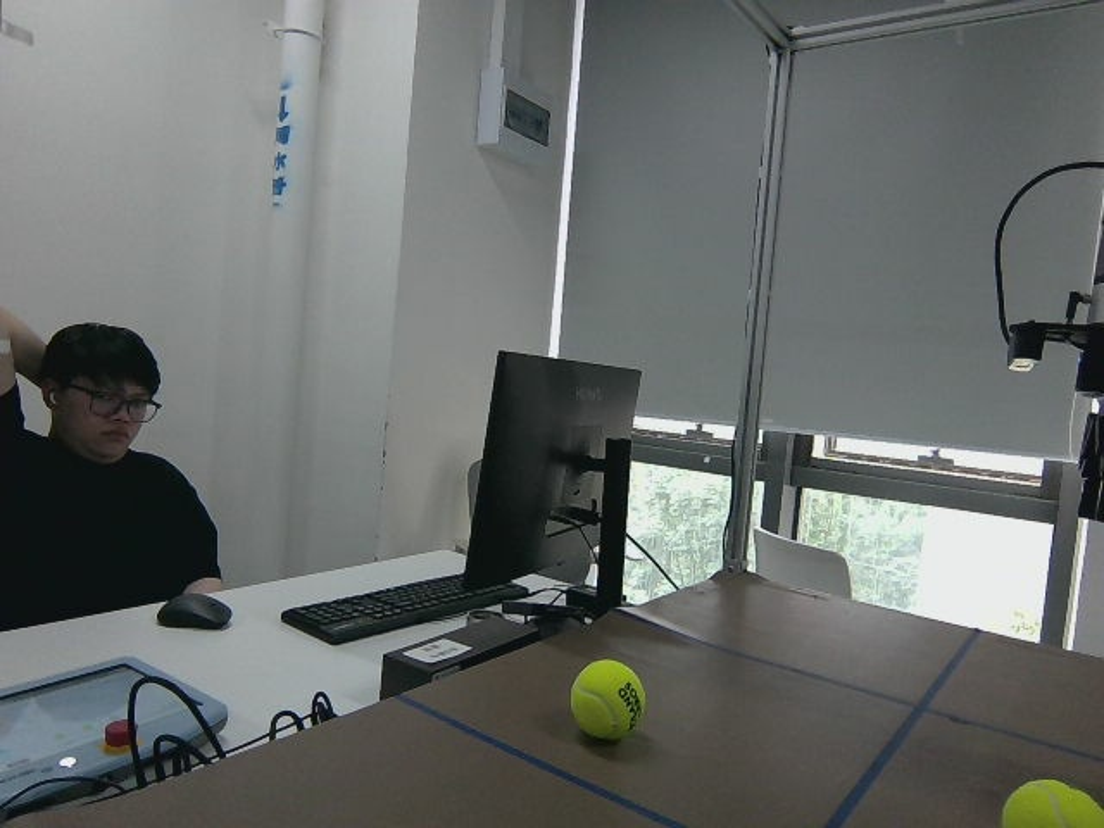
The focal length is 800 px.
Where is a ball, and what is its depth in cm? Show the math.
Location: (608, 690)
Edge pixels: (583, 668), (630, 730)
Size in pixels = sqrt((630 - 583)^2 + (730 - 668)^2) = 78 px
Actual size ≈ 6.6 cm
Distance = focal length * actual size / size in pixels = 800 * 6.6 / 78 = 67.7 cm
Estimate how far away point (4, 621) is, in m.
1.313
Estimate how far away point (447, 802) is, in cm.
59.8
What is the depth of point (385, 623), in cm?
126.1
